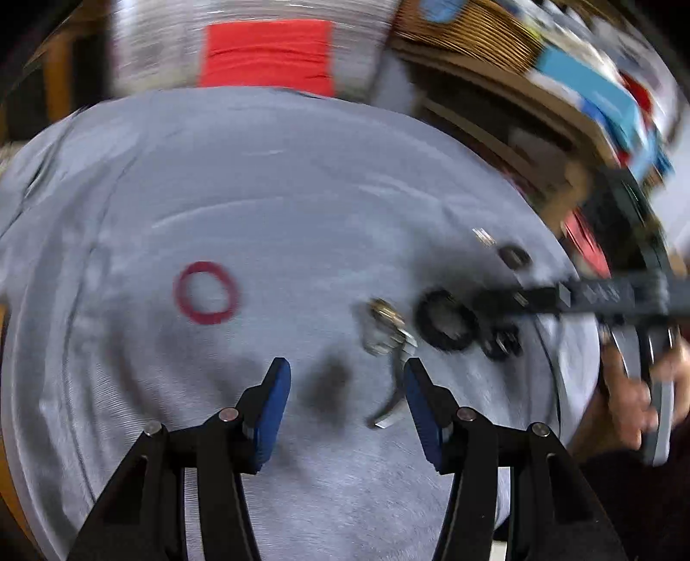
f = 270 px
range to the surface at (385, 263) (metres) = 0.231
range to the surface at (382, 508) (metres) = 0.130
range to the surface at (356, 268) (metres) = 0.221
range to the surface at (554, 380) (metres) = 0.194
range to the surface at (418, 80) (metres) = 0.781
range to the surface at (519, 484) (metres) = 0.051
